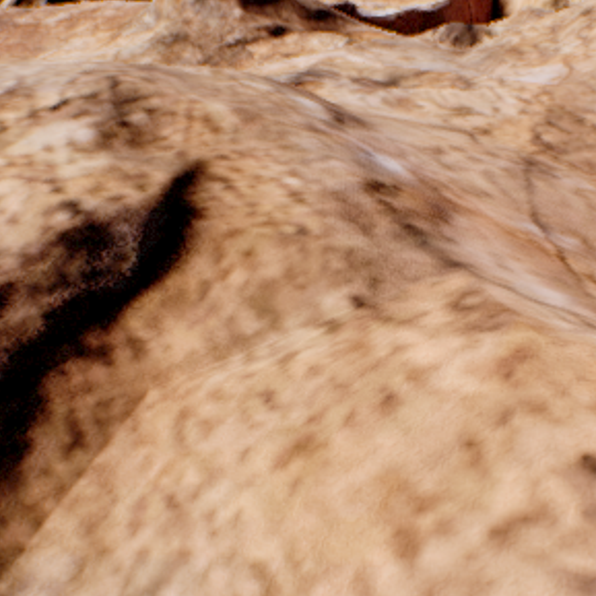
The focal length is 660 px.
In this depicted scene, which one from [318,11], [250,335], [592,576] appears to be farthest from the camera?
[318,11]

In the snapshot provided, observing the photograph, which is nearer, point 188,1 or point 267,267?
point 267,267

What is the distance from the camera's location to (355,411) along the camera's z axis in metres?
3.21

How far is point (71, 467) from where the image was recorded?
12.9ft

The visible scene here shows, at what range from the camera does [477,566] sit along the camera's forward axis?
233cm

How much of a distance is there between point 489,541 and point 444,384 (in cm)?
85

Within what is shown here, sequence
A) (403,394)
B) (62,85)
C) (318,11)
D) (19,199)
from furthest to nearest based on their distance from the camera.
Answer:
(318,11) → (62,85) → (19,199) → (403,394)

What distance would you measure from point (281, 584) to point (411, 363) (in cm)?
120

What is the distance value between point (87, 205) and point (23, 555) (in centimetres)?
234

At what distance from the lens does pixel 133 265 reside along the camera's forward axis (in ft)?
15.2

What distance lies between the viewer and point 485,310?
3.48m

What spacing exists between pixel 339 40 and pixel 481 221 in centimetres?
1586

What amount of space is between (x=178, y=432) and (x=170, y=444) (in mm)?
80

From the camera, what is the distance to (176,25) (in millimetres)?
20724

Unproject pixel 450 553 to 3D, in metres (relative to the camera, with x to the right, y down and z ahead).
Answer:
(0.59, 0.99, 2.43)

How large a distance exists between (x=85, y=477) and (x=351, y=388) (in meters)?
1.66

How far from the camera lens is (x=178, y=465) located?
363 cm

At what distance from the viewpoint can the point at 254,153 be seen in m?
5.65

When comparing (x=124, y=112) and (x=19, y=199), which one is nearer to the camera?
(x=19, y=199)

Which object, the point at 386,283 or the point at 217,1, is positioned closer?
the point at 386,283

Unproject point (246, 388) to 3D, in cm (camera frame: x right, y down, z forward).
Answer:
(-27, 52, 375)

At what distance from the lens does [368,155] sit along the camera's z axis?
240 inches

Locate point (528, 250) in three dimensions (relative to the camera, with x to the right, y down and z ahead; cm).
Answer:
(186, -38, 511)
